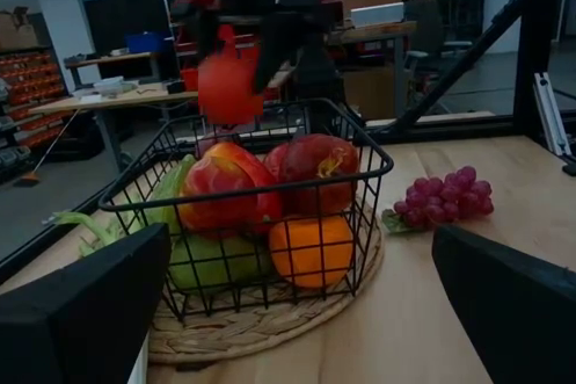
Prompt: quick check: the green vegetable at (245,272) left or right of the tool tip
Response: Left.

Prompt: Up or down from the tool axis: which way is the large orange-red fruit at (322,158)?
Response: Down.

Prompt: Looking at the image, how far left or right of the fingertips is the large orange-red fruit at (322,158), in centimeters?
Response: 3 cm right.

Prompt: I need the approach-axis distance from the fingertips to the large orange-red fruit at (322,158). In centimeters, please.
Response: 22 cm.

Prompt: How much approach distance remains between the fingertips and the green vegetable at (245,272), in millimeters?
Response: 190 mm.

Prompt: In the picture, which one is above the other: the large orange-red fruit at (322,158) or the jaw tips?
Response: The large orange-red fruit at (322,158).

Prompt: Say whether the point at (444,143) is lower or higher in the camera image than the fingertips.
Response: Higher.

